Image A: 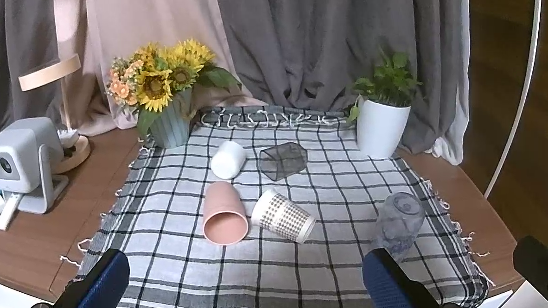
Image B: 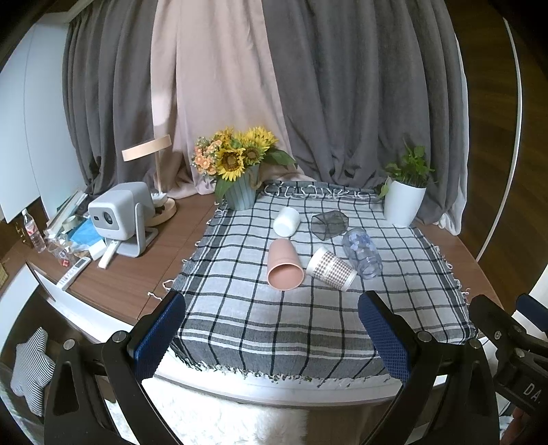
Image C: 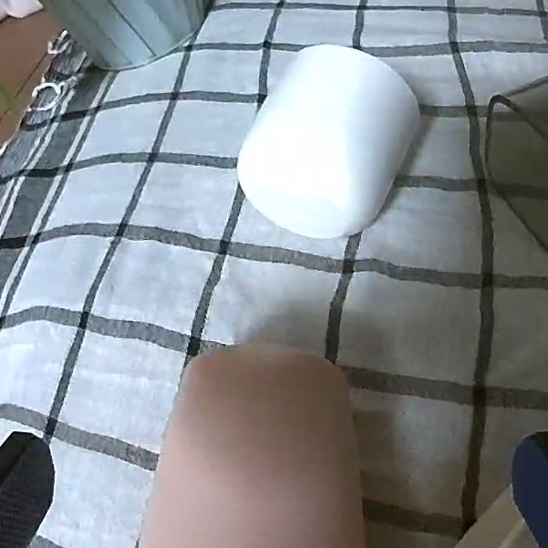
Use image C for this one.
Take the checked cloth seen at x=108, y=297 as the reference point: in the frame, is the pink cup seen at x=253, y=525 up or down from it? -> down
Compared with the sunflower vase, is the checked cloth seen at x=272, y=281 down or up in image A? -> down
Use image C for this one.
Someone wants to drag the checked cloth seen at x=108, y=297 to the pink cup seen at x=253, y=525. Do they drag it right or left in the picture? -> right
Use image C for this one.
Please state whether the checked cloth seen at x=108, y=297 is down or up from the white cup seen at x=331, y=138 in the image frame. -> down
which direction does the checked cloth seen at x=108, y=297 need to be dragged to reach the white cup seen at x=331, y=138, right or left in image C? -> right
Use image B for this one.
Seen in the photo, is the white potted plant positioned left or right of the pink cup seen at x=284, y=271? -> right
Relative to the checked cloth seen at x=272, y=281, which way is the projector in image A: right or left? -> left
